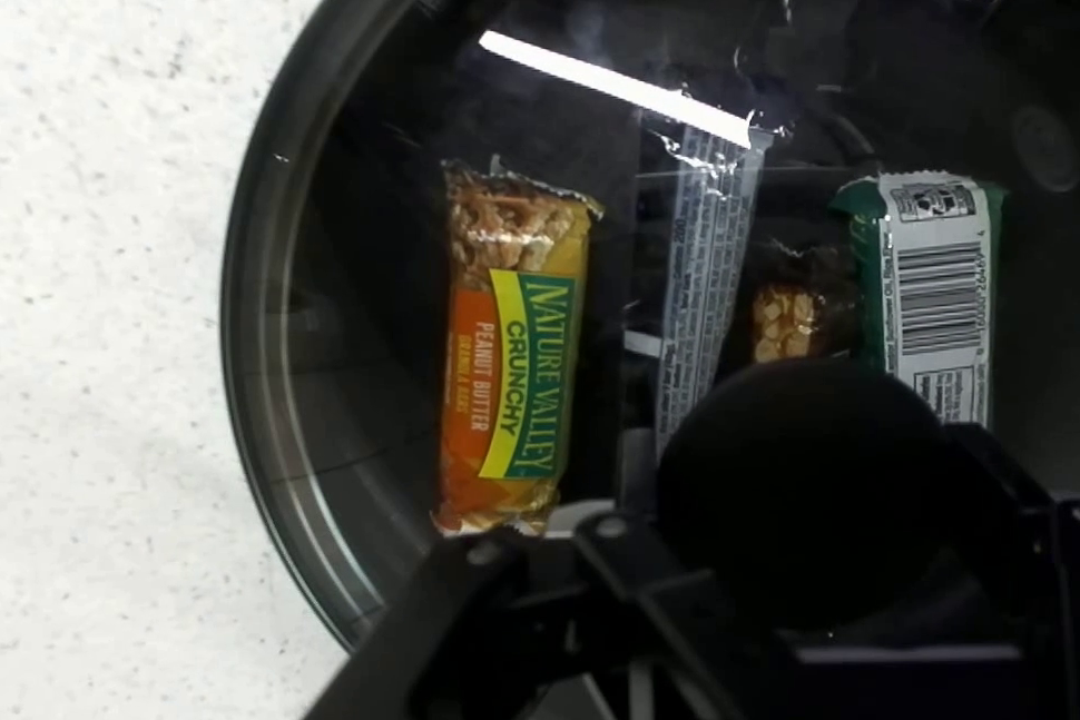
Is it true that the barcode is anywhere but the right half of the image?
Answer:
no
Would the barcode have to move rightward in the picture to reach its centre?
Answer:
no
